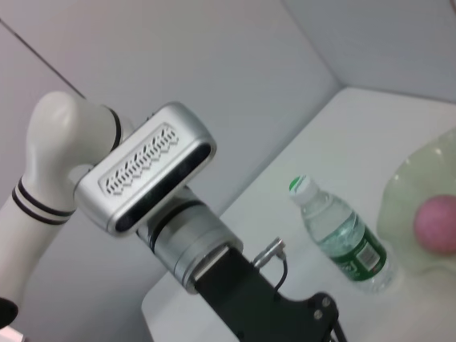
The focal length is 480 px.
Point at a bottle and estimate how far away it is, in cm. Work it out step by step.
Position in the image: (340, 240)
Endpoints: (320, 249), (359, 216)
Size in pixels = sqrt((359 - 320)**2 + (249 - 216)**2) = 51 px
Actual size ~ 5.9 cm
Depth = focal length * actual size / size in pixels = 480 * 5.9 / 51 = 55.5 cm
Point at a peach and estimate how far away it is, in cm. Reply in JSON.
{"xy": [445, 225], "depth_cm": 53.3}
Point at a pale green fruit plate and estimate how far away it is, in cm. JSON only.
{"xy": [405, 201], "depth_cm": 61.1}
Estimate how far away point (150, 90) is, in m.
0.858
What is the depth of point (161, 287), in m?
0.930
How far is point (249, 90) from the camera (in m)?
0.932
